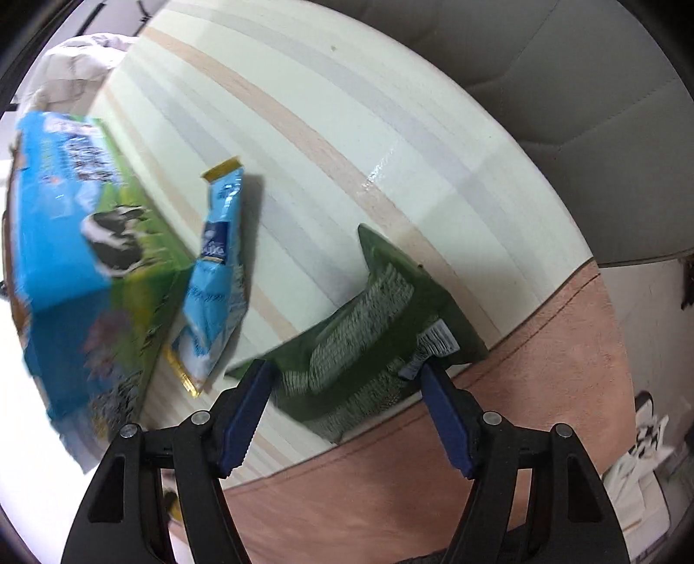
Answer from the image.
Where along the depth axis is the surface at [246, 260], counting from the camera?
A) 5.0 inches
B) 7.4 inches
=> A) 5.0 inches
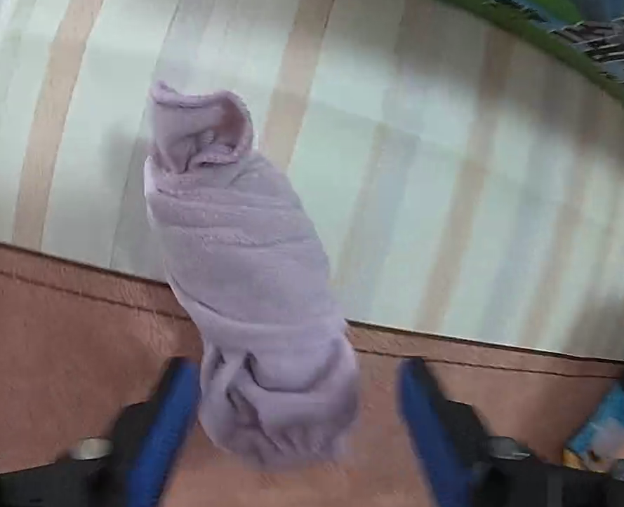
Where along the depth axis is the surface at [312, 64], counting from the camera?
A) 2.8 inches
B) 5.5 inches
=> B) 5.5 inches
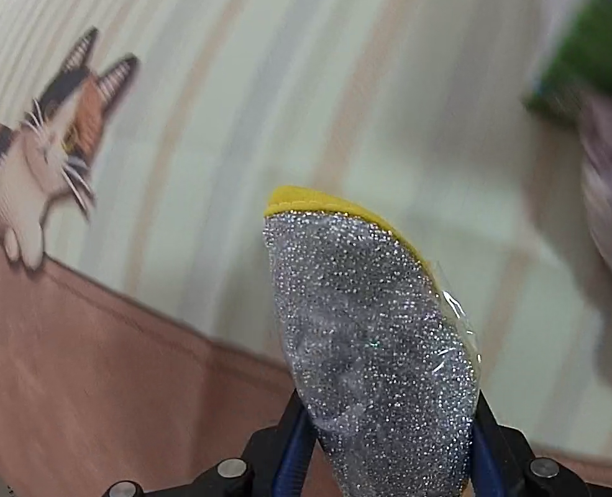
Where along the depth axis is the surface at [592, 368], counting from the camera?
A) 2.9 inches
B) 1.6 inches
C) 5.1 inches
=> C) 5.1 inches
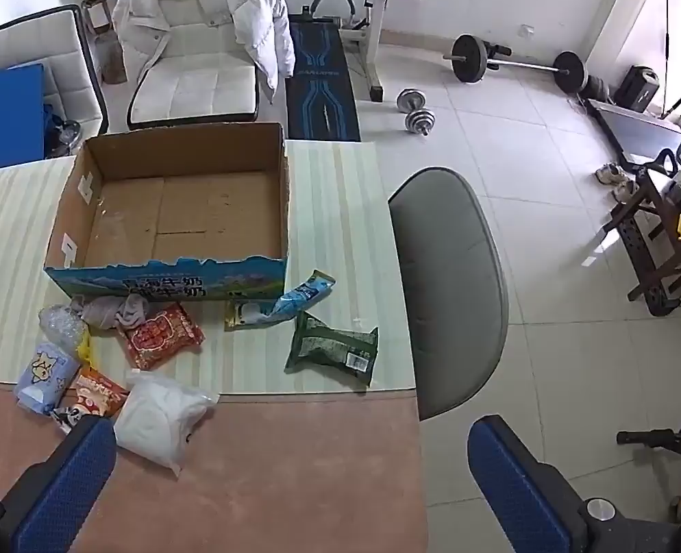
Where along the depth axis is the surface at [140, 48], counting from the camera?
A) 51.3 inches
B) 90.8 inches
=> A) 51.3 inches
